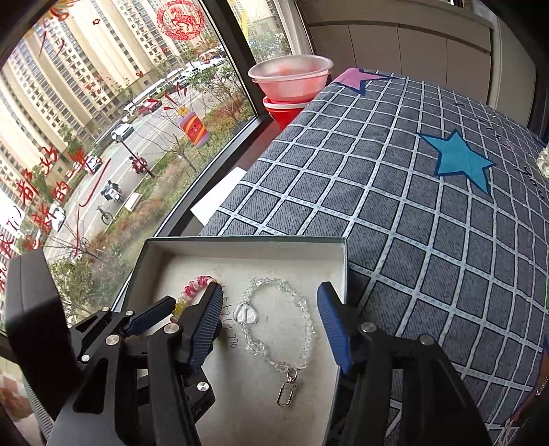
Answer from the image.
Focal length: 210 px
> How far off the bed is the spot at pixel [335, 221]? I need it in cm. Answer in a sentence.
Relative to the bed, the height of the spot at pixel [335, 221] is 0.0 cm.
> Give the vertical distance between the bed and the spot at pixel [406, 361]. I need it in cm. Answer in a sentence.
Relative to the bed, the height of the spot at pixel [406, 361] is 7.7 cm.
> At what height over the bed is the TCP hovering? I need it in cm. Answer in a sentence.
To bring its tips level with the bed, the hand must descend 4.3 cm.
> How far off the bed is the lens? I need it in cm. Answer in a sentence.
The lens's height over the bed is 16.7 cm.
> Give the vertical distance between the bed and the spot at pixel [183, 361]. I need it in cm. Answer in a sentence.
The spot at pixel [183, 361] is 10.3 cm above the bed.
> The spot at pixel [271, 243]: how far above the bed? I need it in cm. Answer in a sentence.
Relative to the bed, the height of the spot at pixel [271, 243] is 2.6 cm.
